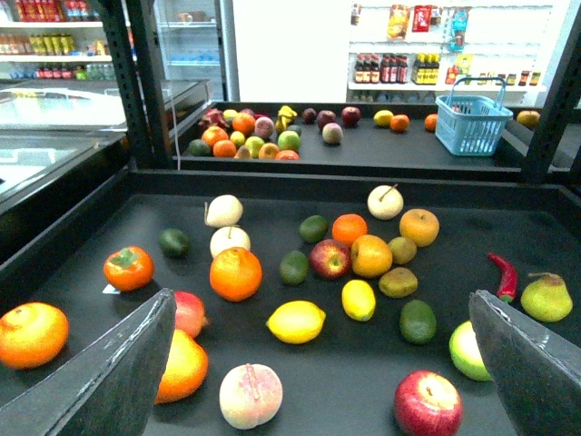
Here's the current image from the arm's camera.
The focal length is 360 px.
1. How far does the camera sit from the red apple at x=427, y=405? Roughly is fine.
roughly 458 mm
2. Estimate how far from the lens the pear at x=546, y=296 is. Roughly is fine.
roughly 651 mm
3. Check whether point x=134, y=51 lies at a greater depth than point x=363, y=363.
yes
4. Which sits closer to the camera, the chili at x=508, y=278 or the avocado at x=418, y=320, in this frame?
the avocado
